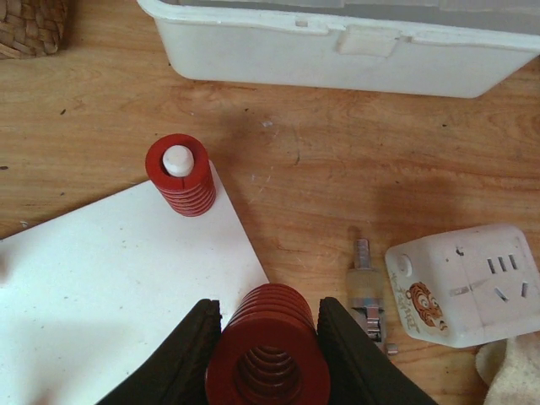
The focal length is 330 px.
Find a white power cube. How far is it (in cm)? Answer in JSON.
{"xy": [464, 283], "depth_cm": 16.4}
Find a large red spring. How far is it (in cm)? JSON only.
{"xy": [270, 355], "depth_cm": 9.8}
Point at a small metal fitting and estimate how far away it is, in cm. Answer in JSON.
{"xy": [364, 288], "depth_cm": 19.5}
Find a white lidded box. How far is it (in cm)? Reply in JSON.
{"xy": [354, 51], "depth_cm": 20.2}
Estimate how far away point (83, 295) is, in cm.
18.4
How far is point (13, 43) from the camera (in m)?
0.206
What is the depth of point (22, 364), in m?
0.171
